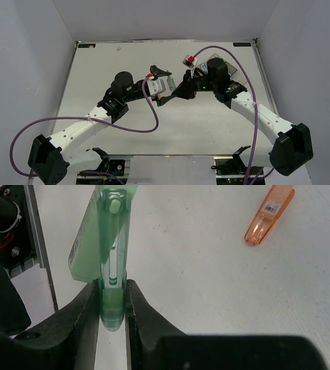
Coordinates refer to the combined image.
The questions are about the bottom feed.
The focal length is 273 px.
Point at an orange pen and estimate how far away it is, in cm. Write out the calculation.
Location: (269, 216)
Edges: (264, 199), (283, 211)
Size in the image = √((283 − 264)² + (211 − 199)²) = 22 px
Physical size ≈ 2.6 cm
Distance from the camera = focal length × physical size / size in the image = 273 × 2.6 / 22 = 32.3 cm
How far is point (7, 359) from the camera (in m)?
0.037
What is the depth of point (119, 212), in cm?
8.9
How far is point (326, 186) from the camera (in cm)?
32.2
